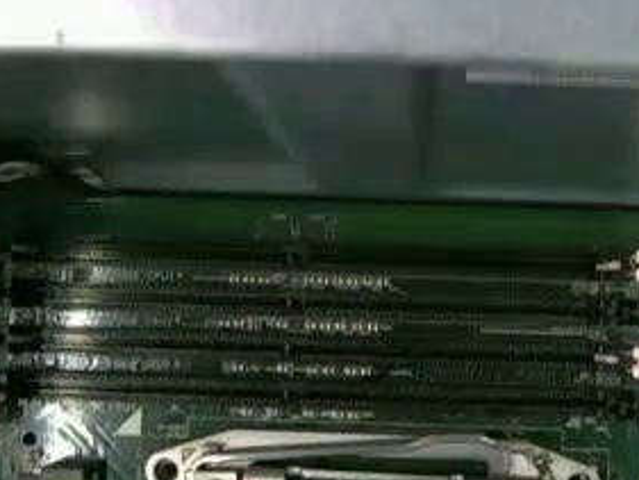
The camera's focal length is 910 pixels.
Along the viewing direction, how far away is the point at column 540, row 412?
about 19.9 cm
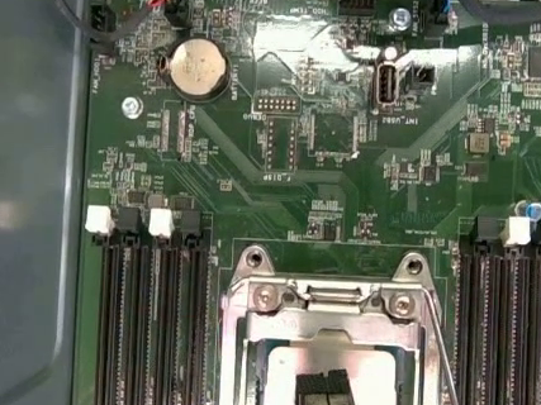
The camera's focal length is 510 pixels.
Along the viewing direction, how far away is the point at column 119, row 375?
about 17.9 cm
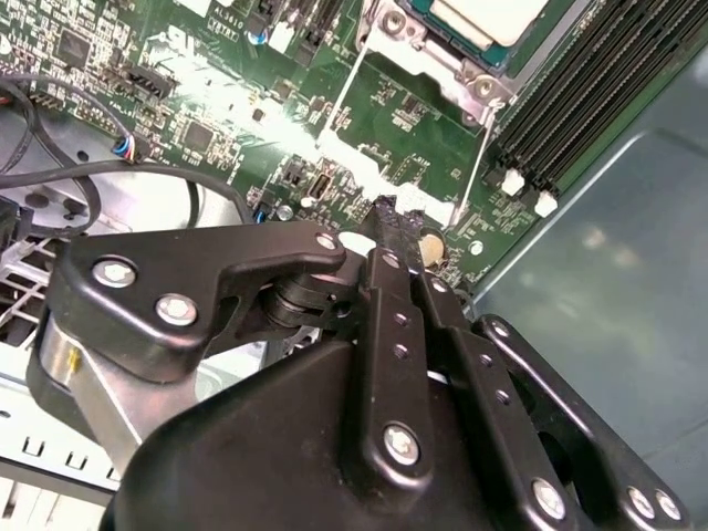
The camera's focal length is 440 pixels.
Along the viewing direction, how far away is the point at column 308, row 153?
about 20.5 cm
